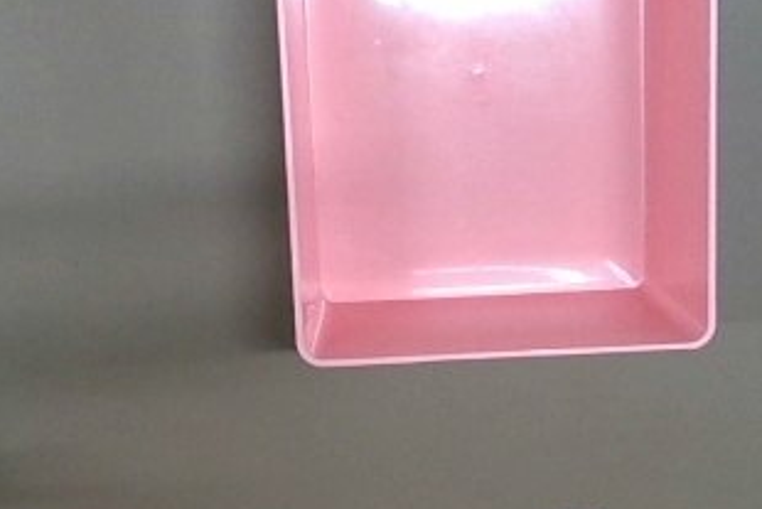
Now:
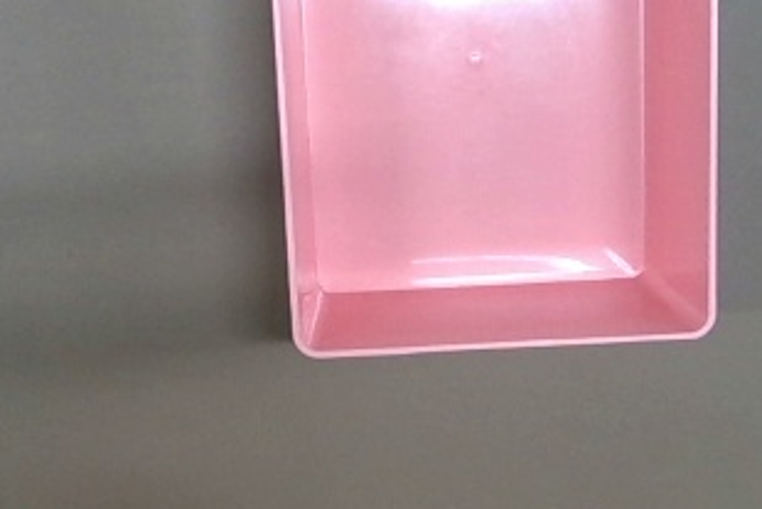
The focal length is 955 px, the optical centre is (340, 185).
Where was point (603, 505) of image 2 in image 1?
[603, 506]
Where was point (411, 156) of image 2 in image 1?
[414, 167]
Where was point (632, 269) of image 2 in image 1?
[633, 279]
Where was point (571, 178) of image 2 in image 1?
[572, 189]
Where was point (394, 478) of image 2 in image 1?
[396, 487]
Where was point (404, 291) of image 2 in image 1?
[406, 301]
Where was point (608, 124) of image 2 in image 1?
[608, 136]
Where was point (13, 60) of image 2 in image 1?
[21, 71]
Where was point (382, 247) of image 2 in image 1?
[384, 257]
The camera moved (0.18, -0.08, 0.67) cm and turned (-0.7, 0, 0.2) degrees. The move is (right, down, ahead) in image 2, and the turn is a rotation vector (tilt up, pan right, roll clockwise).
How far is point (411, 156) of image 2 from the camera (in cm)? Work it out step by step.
In image 1: (414, 167)
Lens distortion: small
Corrected for the turn = (414, 167) rotated by (0.7, 0, -0.2) degrees = (414, 155)
Parallax in x = 414 − 411 = 3 px, too small to triangulate
Depth ≈ 62.5 cm
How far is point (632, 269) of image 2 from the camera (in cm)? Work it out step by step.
In image 1: (633, 279)
Lens distortion: small
Corrected for the turn = (633, 279) rotated by (0.7, 0, -0.2) degrees = (633, 266)
Parallax in y = 266 − 269 = -3 px, too small to triangulate
Depth ≈ 63.5 cm
